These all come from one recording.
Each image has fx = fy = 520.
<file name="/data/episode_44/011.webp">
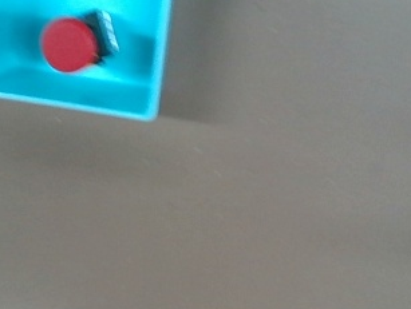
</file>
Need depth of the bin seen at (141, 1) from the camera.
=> about 41.0 centimeters
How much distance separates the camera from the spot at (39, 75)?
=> about 42.5 centimeters
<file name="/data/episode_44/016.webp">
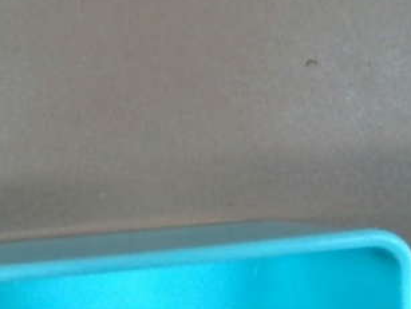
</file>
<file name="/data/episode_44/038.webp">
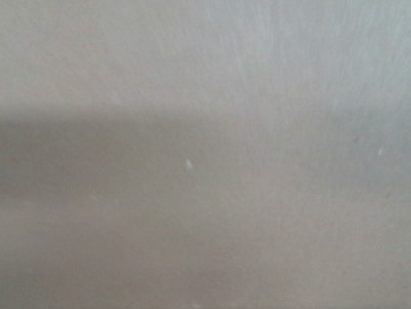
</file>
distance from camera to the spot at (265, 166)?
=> about 18.6 centimeters
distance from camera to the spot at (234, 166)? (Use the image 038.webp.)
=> about 18.5 centimeters
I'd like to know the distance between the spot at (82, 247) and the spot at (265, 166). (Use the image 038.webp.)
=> about 7.2 centimeters
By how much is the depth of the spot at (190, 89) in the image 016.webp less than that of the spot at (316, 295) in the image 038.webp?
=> 2.6 centimeters
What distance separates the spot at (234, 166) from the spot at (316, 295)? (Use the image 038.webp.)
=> about 5.9 centimeters
